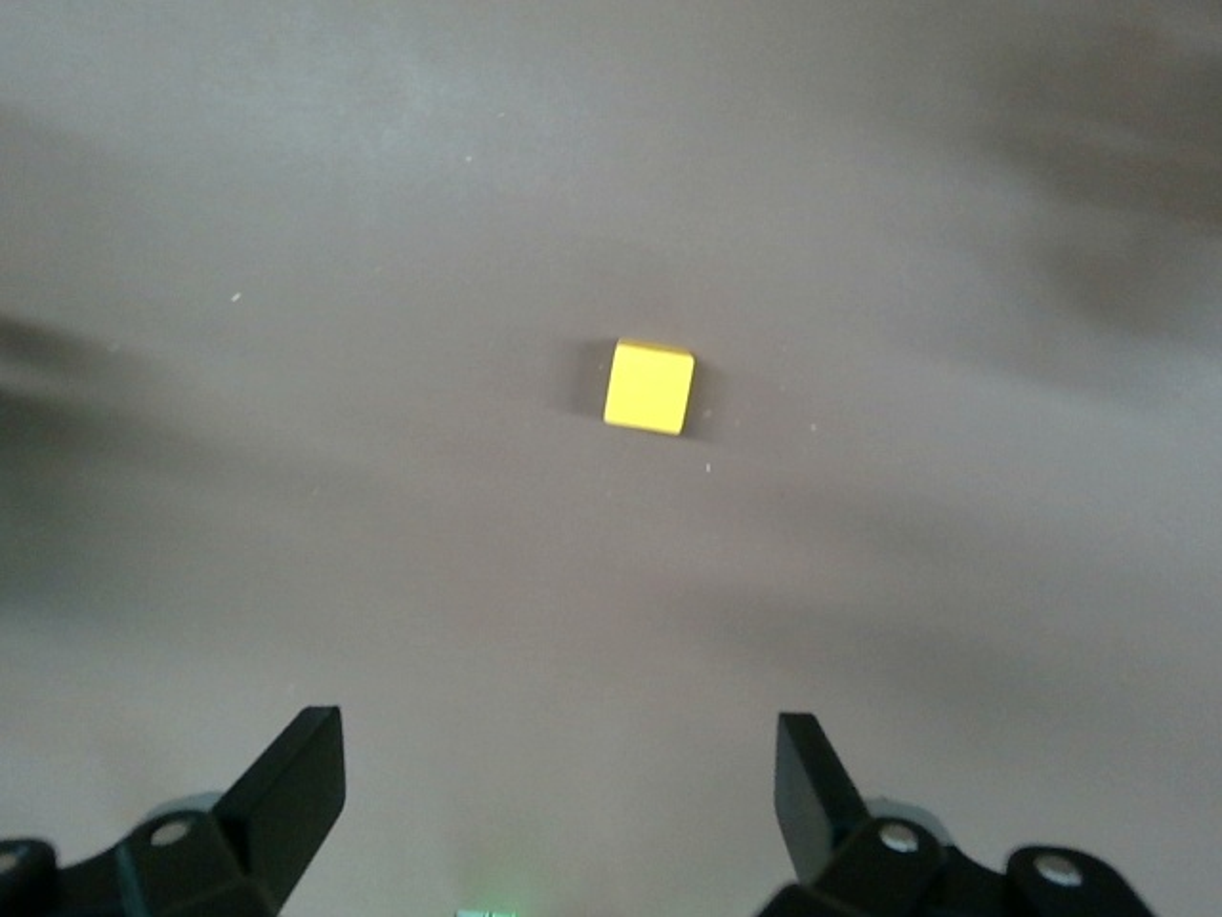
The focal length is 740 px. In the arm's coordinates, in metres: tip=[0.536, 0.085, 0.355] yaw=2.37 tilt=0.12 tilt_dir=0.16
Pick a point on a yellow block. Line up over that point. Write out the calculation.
Yellow block: at (652, 373)
Where the gripper would land: (633, 433)
Error right in the image ~ 0.014 m
Error up in the image ~ 0.046 m
Image right, in the arm's axes = (cos(yaw), sin(yaw)) = (cos(2.37), sin(2.37)) = (-0.717, 0.697)
Image up, in the arm's axes = (-sin(yaw), cos(yaw)) = (-0.697, -0.717)
Move = error right * image right + error up * image up = 0.014 * (-0.717, 0.697) + 0.046 * (-0.697, -0.717) = (-0.042, -0.023) m
Target = tip + move = (0.536, 0.085) + (-0.042, -0.023) = (0.494, 0.062) m
Length of the move = sqrt((-0.042)**2 + (-0.023)**2) = 0.048 m
Lined up to begin with (within 0.02 m)? 0.048 >= 0.02, so no
